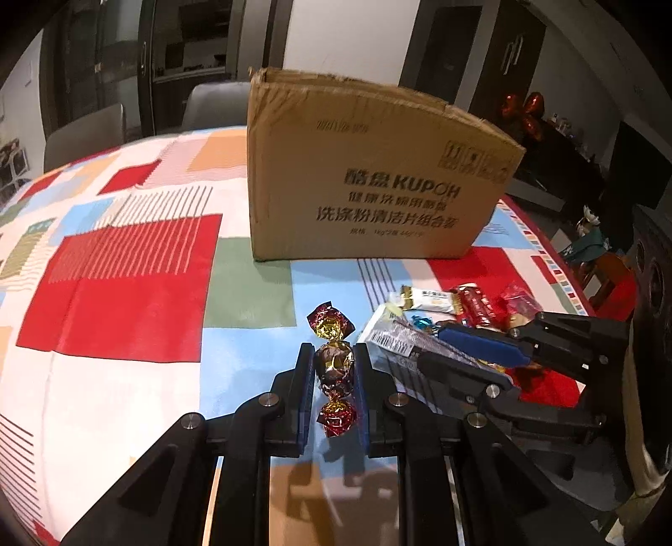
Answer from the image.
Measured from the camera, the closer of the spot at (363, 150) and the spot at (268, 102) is the spot at (268, 102).
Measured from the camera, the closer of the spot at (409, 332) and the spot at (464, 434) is the spot at (464, 434).
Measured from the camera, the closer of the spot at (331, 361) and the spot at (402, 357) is the spot at (331, 361).
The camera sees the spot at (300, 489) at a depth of 11.6 centimeters.
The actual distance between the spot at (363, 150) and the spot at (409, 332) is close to 11.9 centimeters.
